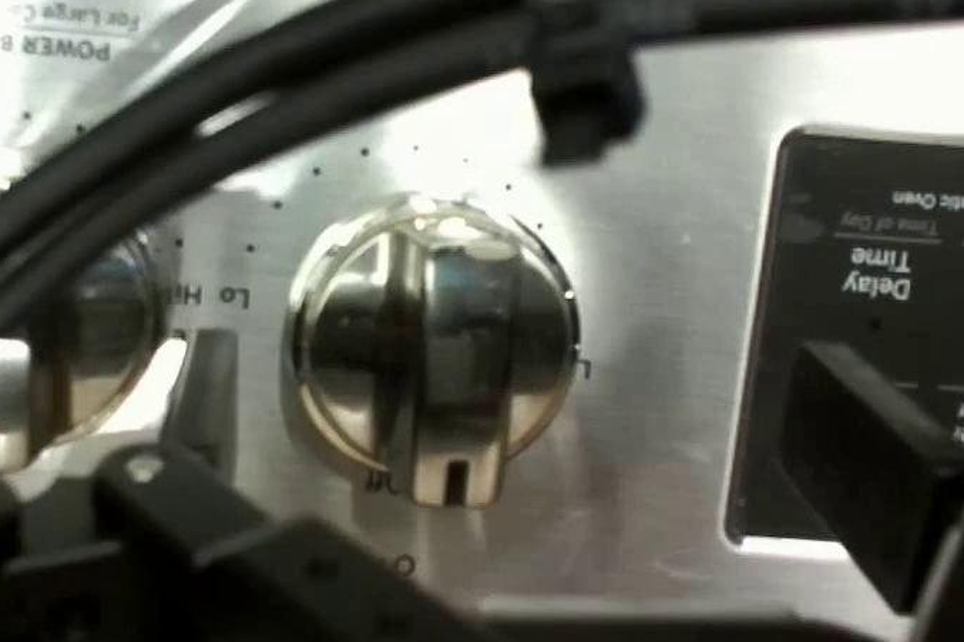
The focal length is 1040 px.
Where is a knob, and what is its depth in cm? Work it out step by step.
Position in the image: (397, 355)
Edges: (292, 285), (561, 408)
Apparent span = √((561 - 292)² + (408 - 285)²) = 296 px
Actual span ≈ 5.2 cm
Depth = focal length · actual span / apparent span = 1040 · 5.2 / 296 = 18.3 cm
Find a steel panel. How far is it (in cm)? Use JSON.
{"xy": [654, 227], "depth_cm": 19.4}
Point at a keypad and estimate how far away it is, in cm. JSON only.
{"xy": [924, 227], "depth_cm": 19.5}
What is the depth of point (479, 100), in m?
0.189
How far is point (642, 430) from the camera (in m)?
0.201
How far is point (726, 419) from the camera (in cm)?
20.1
